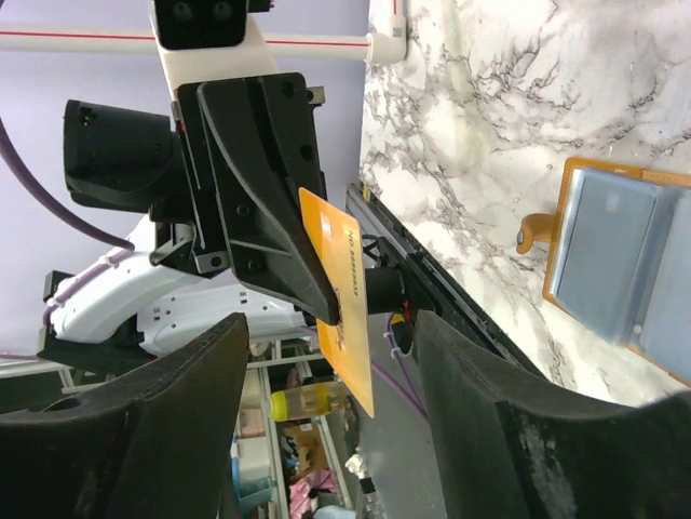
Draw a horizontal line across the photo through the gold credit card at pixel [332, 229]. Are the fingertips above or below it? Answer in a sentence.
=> The fingertips appear below the gold credit card at pixel [332, 229] in the photo.
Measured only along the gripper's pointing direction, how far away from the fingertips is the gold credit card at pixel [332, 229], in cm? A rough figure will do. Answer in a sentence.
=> The axial distance from the jaws to the gold credit card at pixel [332, 229] is 3 centimeters.
